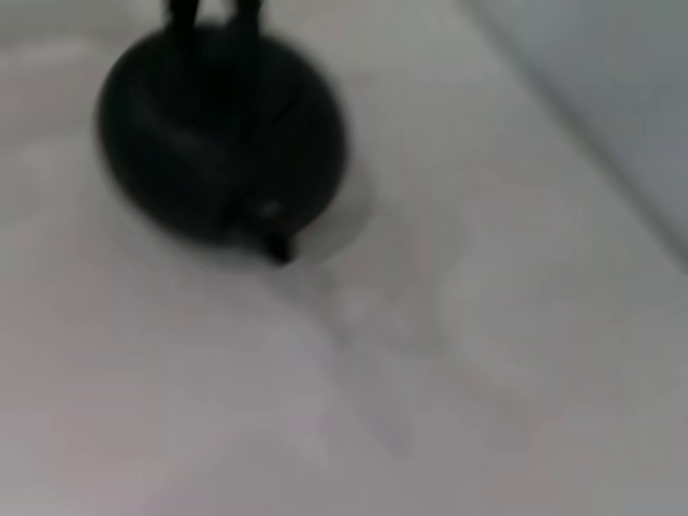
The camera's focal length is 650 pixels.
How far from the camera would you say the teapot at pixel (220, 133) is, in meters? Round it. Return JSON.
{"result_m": 0.28}
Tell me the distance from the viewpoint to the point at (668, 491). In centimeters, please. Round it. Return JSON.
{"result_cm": 30}
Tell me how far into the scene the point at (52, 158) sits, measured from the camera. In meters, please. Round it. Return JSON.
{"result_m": 0.35}
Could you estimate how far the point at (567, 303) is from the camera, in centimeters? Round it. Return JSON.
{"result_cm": 35}
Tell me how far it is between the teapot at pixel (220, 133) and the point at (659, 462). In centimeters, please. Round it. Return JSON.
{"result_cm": 25}
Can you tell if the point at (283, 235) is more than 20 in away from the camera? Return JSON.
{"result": false}
